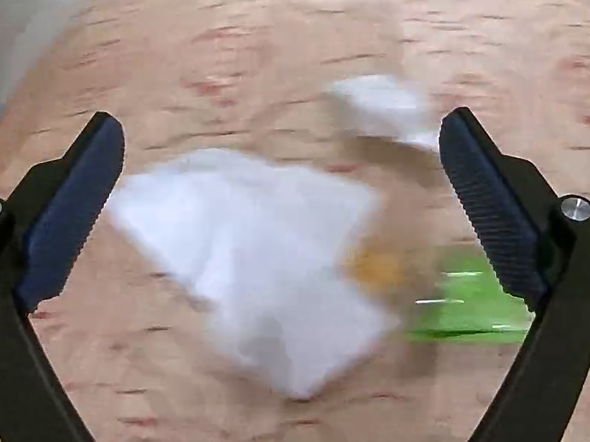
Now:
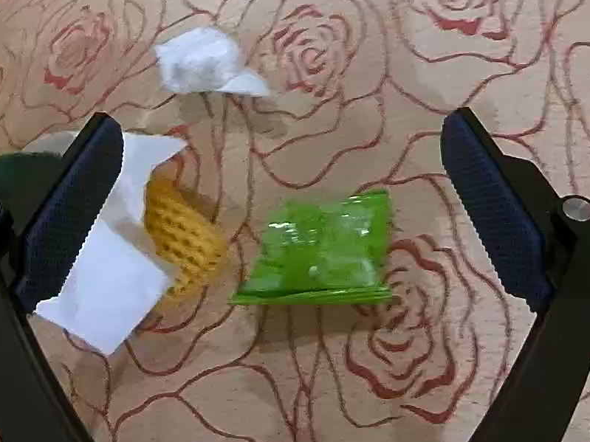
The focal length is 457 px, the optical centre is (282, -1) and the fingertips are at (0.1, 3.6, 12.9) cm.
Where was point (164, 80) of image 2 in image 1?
[359, 119]
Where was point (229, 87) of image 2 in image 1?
[417, 140]
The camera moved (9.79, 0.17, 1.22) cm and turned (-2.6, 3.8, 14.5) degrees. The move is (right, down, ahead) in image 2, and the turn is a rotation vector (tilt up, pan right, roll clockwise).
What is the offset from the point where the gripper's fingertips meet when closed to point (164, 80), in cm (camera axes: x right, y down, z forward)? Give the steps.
Match in image 1: (359, 119)
Lens distortion: small
Corrected for the turn = (359, 119) rotated by (2.6, -3.8, -14.5) degrees = (352, 77)
Disparity in x = 352 − 164 = 188 px
Pixels from centre = 352 − 282 = 70 px
Depth = (focal length × move right − pixels from centre × move ahead) ÷ disparity = (457 × 9.79 − 70 × 1.22) ÷ 188 = (4474.03 − 85.4) ÷ 188 = 4388.63 ÷ 188 = 23.3 cm
Right of the camera ≈ -6.2 cm
Down from the camera ≈ 4.3 cm
Offset = (right, down, depth) − fingertips = (-6.2, 4.3, 23.3) − (0.1, 3.6, 12.9) = (-6.3, 0.7, 10.4) cm
If I closed now, would that point be between the fingertips? no
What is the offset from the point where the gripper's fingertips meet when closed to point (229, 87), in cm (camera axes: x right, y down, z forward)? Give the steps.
Match in image 1: (417, 140)
Lens distortion: noticeable, but triangulation still works here
Corrected for the turn = (417, 140) rotated by (2.6, -3.8, -14.5) degrees = (411, 82)
Disparity in x = 411 − 229 = 182 px
Pixels from centre = 411 − 282 = 129 px
Depth = (focal length × move right − pixels from centre × move ahead) ÷ disparity = (457 × 9.79 − 129 × 1.22) ÷ 182 = (4474.03 − 157.38) ÷ 182 = 4316.65 ÷ 182 = 23.7 cm
Right of the camera = (x − centre x) × depth ÷ focal length = (229 − 282) × 23.7 ÷ 457 = -2.7 cm
Down from the camera = (y − centre y) × depth ÷ focal length = (87 − (-1)) × 23.7 ÷ 457 = 4.6 cm
Offset = (right, down, depth) − fingertips = (-2.7, 4.6, 23.7) − (0.1, 3.6, 12.9) = (-2.8, 1.0, 10.8) cm
If I closed now, would that point be between the fingertips? no
